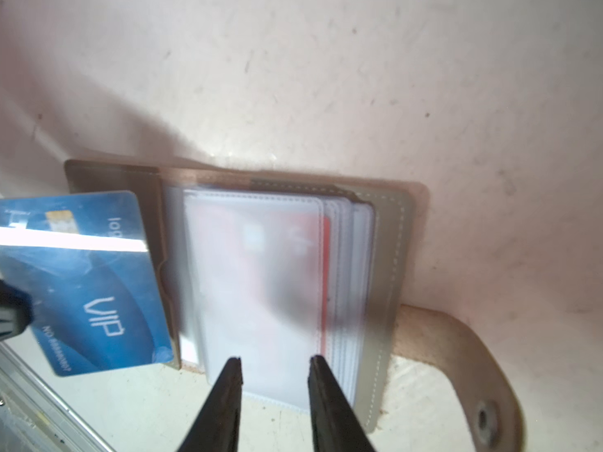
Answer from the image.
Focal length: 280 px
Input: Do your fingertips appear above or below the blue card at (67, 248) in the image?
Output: Below.
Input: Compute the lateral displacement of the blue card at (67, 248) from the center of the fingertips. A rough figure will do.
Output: 78 millimetres left.
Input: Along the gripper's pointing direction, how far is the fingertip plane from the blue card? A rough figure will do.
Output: 27 millimetres.
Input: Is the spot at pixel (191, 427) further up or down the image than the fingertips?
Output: Down.
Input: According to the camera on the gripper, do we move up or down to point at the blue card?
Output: Up.
